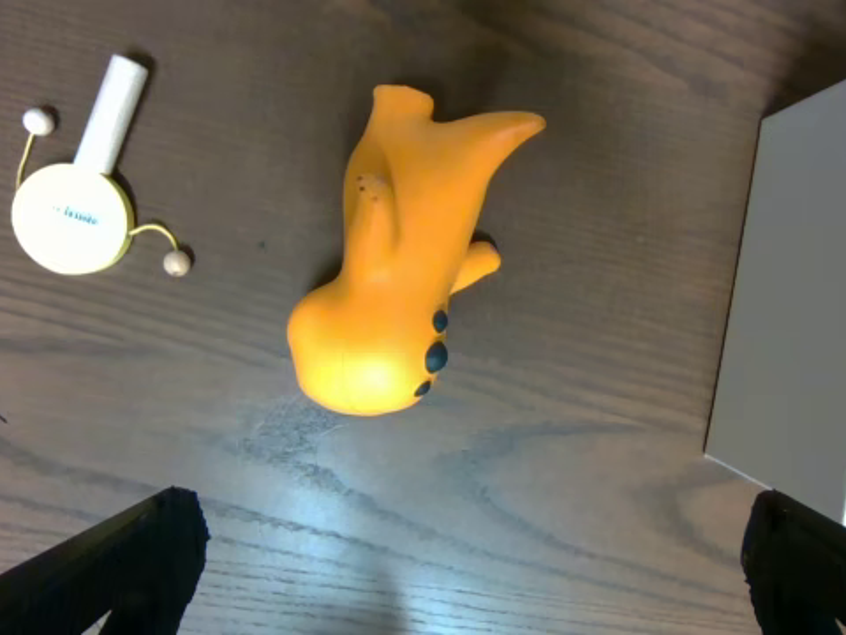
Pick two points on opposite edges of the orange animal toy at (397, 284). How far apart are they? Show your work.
Physical size ≈ 12.9 cm
Edge pixels: (349, 414), (458, 121)
Apparent size = √((458 − 349)² + (414 − 121)²) = 313 px
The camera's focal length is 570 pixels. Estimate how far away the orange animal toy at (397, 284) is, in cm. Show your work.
Depth = focal length × physical size / apparent size = 570 × 12.9 / 313 = 23.5 cm
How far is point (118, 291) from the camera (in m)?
0.273
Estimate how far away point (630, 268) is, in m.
0.305
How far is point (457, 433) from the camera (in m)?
0.297
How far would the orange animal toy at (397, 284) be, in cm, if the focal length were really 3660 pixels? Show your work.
Depth = focal length × physical size / apparent size = 3660 × 12.9 / 313 = 150.8 cm
